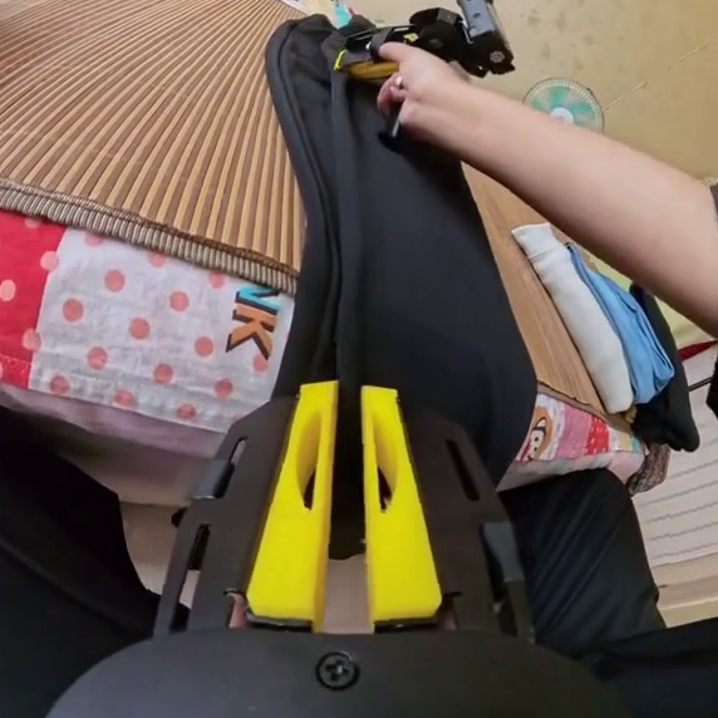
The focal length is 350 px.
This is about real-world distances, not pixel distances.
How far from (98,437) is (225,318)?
0.342 ft

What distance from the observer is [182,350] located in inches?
6.28

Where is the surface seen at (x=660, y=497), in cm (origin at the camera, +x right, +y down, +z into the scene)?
(230.2, 97.5, 196.1)

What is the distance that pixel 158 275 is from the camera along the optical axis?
152 millimetres

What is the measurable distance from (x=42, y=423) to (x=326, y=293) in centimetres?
17.4

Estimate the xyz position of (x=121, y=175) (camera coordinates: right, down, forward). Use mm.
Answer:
(-125, -101, 151)

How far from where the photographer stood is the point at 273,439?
95 mm

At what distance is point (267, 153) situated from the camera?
23.8 centimetres

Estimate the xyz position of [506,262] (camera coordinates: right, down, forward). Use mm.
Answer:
(218, -146, 495)

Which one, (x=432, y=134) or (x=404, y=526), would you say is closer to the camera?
(x=404, y=526)

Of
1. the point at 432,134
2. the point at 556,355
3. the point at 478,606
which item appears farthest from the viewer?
the point at 556,355

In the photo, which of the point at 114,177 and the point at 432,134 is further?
the point at 432,134

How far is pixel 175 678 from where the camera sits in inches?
1.44

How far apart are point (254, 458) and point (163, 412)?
10.2cm

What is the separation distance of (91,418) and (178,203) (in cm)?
12.1

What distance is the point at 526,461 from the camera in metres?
0.363

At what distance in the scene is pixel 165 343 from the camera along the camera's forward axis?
0.507 ft

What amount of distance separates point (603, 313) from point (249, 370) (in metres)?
0.626

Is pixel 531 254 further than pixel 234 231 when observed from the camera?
Yes

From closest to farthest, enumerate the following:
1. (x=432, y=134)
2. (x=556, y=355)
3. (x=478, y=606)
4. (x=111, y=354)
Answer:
(x=478, y=606)
(x=111, y=354)
(x=432, y=134)
(x=556, y=355)

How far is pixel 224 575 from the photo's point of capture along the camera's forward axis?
0.060 metres

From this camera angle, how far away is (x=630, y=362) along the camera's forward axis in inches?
20.81

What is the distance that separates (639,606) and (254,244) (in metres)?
0.550
